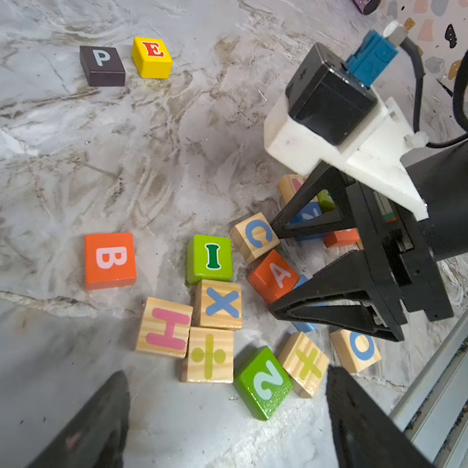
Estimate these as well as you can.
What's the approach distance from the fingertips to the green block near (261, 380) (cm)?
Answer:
Approximately 6.0 centimetres.
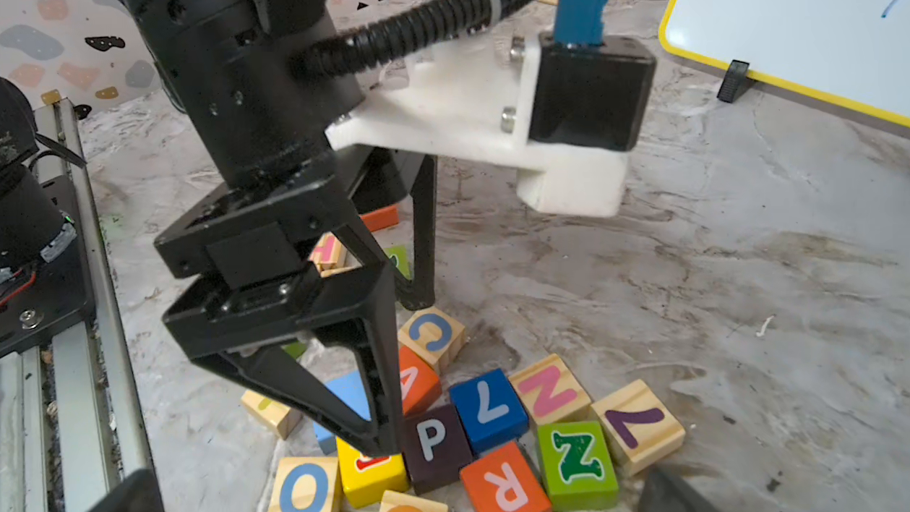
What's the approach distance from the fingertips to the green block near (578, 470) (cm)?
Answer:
Approximately 8.0 centimetres.
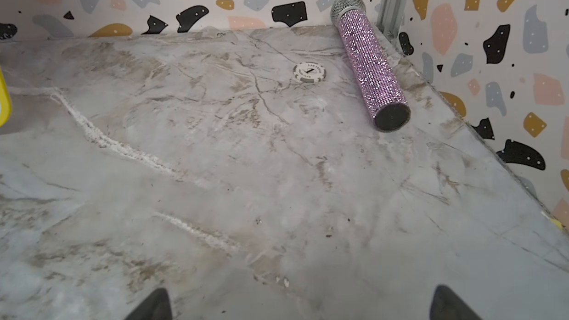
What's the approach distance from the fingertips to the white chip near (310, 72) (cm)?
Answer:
Approximately 29.6 centimetres.
